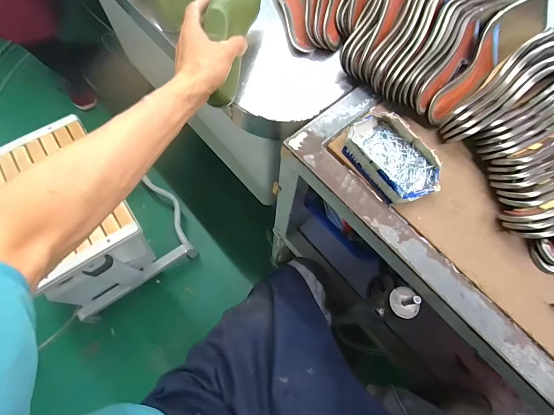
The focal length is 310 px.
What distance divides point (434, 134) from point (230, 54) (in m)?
0.306

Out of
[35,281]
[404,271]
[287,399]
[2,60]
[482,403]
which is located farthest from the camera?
[2,60]

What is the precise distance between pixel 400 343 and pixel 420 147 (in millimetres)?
483

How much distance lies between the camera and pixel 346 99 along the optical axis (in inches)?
18.27

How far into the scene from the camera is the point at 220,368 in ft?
1.544

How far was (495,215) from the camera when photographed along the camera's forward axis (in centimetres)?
40.0

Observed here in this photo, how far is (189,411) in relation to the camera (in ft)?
1.436

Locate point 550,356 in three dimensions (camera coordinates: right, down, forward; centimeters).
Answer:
(30.4, 16.5, 34.3)

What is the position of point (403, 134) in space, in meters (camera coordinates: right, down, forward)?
(0.175, -0.101, 0.424)

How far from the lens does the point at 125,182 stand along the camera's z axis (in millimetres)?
309

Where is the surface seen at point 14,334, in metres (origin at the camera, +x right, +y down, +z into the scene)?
(-0.159, 0.077, 0.187)

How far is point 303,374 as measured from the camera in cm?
45.2

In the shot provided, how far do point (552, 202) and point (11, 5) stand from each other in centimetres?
150.6

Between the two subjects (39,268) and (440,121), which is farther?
(440,121)

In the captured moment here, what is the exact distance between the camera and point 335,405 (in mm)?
419

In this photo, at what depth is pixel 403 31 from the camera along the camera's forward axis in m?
0.443

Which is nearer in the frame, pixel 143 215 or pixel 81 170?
pixel 81 170

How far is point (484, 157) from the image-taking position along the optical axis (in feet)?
1.358

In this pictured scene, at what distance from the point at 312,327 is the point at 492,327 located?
26.2cm

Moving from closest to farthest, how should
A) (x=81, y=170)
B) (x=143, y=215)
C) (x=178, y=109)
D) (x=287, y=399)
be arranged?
(x=81, y=170) < (x=178, y=109) < (x=287, y=399) < (x=143, y=215)

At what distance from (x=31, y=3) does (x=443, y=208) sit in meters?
1.450

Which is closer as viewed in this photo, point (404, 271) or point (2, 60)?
point (404, 271)

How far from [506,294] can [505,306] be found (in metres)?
0.014
